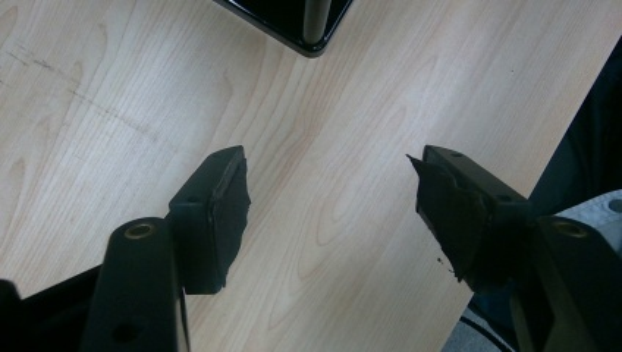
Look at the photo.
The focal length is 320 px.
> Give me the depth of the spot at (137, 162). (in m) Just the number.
0.237
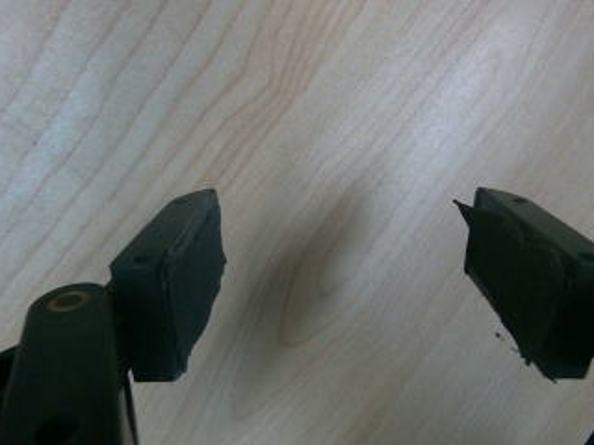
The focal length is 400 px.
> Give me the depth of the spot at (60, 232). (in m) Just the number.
0.127
